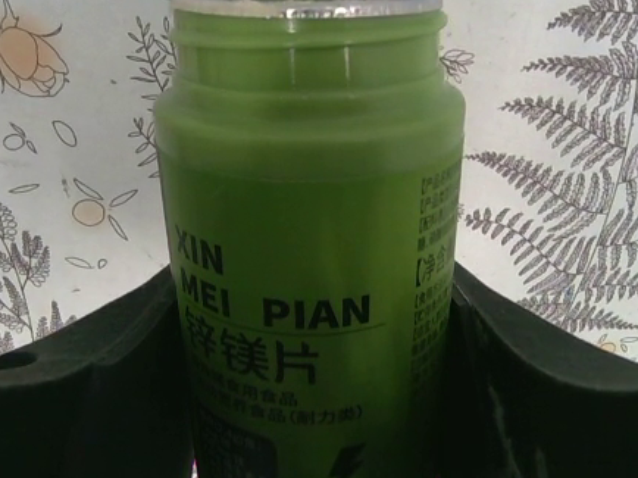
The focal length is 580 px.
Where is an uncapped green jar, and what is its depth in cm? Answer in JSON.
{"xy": [306, 250], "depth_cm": 7.7}
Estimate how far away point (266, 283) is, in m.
0.08
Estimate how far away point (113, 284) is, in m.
0.18
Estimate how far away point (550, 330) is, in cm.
8.4
